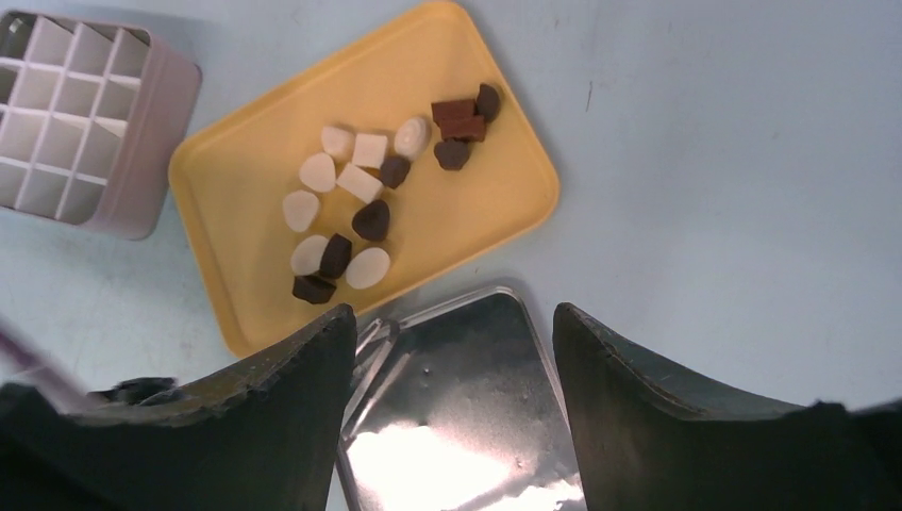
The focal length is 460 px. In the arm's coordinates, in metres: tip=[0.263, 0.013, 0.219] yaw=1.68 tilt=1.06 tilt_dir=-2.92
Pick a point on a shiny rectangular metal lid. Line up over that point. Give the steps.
Shiny rectangular metal lid: at (457, 405)
Where the gripper would land: (509, 324)
Error right in the image ≈ -0.041 m
Error up in the image ≈ -0.061 m
Image right, in the arm's axes = (cos(yaw), sin(yaw)) = (cos(1.68), sin(1.68)) = (-0.109, 0.994)
Image up, in the arm's axes = (-sin(yaw), cos(yaw)) = (-0.994, -0.109)
Move = error right * image right + error up * image up = -0.041 * (-0.109, 0.994) + (-0.061) * (-0.994, -0.109) = (0.065, -0.034) m
Goal = tip + move = (0.263, 0.013) + (0.065, -0.034) = (0.328, -0.021) m
Length of the move = sqrt(0.065^2 + (-0.034)^2) = 0.073 m
Lined up before moving (within 0.02 m)? 0.073 >= 0.02, so no
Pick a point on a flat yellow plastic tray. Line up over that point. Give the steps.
Flat yellow plastic tray: at (479, 203)
Where the gripper would land: (509, 324)
Error right in the image ≈ -0.022 m
Error up in the image ≈ 0.096 m
Image right, in the arm's axes = (cos(yaw), sin(yaw)) = (cos(1.68), sin(1.68)) = (-0.109, 0.994)
Image up, in the arm's axes = (-sin(yaw), cos(yaw)) = (-0.994, -0.109)
Move = error right * image right + error up * image up = -0.022 * (-0.109, 0.994) + 0.096 * (-0.994, -0.109) = (-0.093, -0.032) m
Goal = tip + move = (0.263, 0.013) + (-0.093, -0.032) = (0.170, -0.019) m
Length of the move = sqrt((-0.093)^2 + (-0.032)^2) = 0.098 m
Lined up before moving (within 0.02 m)? 0.098 >= 0.02, so no
